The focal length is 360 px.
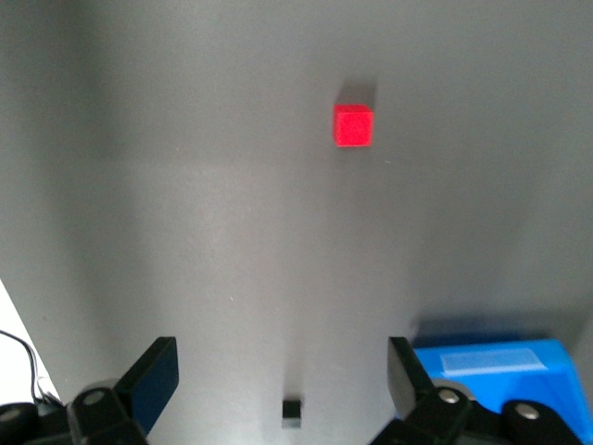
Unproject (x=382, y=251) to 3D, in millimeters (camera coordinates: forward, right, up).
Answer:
(498, 116, -39)

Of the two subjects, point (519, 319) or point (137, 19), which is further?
point (519, 319)

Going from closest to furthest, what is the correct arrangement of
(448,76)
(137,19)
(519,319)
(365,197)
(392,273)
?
(137,19)
(448,76)
(365,197)
(392,273)
(519,319)

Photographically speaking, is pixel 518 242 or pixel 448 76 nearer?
pixel 448 76

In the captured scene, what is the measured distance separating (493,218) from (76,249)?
55.4 centimetres

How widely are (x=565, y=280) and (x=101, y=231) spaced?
2.219 feet

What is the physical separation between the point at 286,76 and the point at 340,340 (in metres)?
0.419

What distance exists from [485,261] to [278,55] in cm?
40.4

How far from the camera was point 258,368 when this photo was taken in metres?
0.616

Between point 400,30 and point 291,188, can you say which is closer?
point 400,30

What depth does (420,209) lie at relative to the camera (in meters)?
0.467

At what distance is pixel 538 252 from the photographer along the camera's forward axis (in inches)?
20.41

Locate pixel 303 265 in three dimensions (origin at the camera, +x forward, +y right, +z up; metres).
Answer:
(0.502, 0.006, -0.058)

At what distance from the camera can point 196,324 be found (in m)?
0.550

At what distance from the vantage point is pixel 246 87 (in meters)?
0.372

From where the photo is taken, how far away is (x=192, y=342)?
1.872ft

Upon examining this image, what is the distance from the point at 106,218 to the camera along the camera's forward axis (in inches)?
17.37

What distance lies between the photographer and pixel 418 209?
0.466 m

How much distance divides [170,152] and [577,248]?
1.892 feet

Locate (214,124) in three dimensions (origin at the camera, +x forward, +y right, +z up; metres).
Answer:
(0.390, -0.092, 0.108)

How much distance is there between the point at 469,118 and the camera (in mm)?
406

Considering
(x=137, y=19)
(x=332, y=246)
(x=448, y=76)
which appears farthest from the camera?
(x=332, y=246)

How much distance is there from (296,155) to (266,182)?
0.049m
